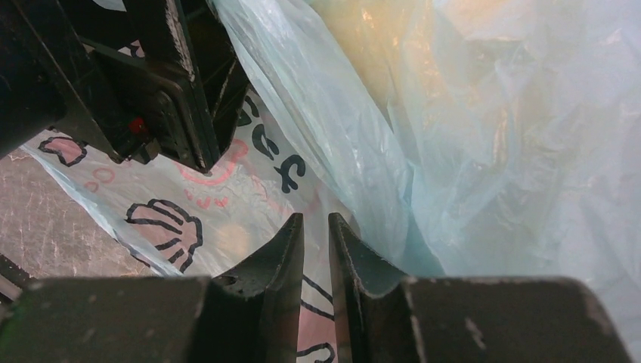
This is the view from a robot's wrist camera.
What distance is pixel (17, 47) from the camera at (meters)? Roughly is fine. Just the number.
0.11
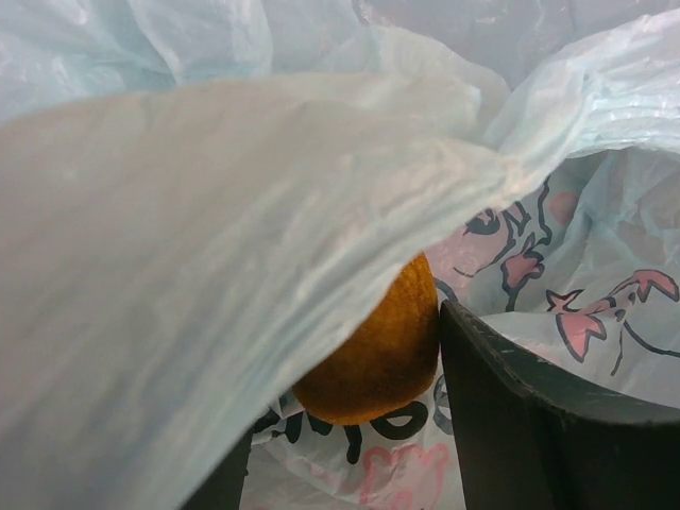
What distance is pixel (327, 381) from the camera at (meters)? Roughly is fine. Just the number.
0.12
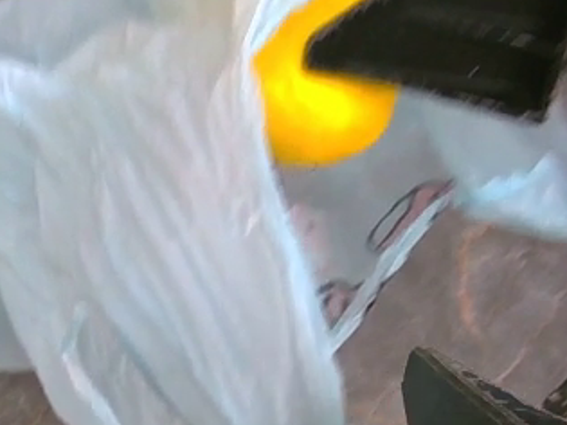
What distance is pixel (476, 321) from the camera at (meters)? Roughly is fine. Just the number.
0.53
